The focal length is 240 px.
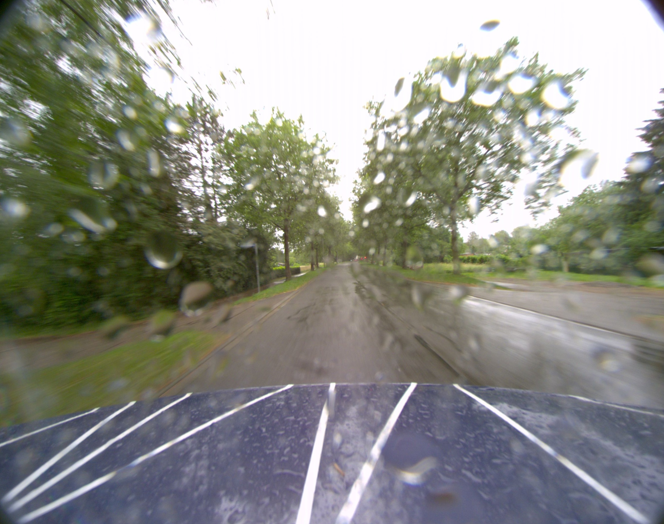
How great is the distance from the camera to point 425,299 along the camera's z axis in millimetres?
9392

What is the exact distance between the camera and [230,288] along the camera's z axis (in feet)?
77.7

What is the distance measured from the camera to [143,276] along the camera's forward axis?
12.8 meters

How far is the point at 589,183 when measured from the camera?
52.8 metres

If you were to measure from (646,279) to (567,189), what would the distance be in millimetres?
10678

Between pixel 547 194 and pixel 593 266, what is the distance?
43.1ft

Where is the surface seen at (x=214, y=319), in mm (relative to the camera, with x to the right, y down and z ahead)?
(-4322, 2133, 8863)

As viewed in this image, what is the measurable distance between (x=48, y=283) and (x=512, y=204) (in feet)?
79.9

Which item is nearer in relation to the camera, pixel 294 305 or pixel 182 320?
pixel 294 305

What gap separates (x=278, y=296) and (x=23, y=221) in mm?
11331

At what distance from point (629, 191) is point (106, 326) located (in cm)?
5098

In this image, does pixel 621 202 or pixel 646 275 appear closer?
pixel 646 275

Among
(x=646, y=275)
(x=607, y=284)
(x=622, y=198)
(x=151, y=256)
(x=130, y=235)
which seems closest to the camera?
(x=130, y=235)

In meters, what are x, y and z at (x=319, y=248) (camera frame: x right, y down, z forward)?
(-2.96, -3.17, 58.24)

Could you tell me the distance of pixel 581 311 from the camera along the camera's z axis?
22.4 ft

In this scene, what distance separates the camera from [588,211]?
32456 mm

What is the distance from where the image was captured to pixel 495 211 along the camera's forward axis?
47.3 feet

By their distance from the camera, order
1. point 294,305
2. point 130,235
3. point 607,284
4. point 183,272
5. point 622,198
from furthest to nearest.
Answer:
point 622,198 > point 607,284 > point 183,272 > point 130,235 > point 294,305

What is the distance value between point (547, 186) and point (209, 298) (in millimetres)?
24371

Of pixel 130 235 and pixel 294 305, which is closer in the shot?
pixel 294 305

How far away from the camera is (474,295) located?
9.95 metres

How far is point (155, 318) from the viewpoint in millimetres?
13460

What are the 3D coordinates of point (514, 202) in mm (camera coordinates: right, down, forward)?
(10820, -3516, 14145)
